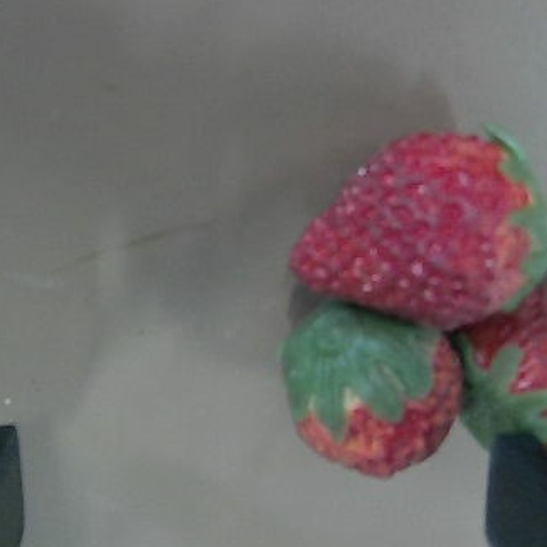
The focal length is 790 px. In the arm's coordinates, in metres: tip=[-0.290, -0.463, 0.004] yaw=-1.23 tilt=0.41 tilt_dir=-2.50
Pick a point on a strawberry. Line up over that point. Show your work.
Strawberry: at (435, 233)
Going straight down, the gripper lands at: (244, 415)
Error right in the picture ~ 0.025 m
Error up in the picture ~ 0.058 m
Picture right, in the arm's axes = (cos(yaw), sin(yaw)) = (cos(-1.23), sin(-1.23)) = (0.334, -0.942)
Picture up, in the arm's axes = (-sin(yaw), cos(yaw)) = (0.942, 0.334)
Move = error right * picture right + error up * picture up = 0.025 * (0.334, -0.942) + 0.058 * (0.942, 0.334) = (0.063, -0.004) m
New position = tip + move = (-0.290, -0.463) + (0.063, -0.004) = (-0.227, -0.467) m
Distance to move = sqrt(0.063**2 + (-0.004)**2) = 0.063 m
Lined up before moving (within 0.02 m)? 0.063 >= 0.02, so no
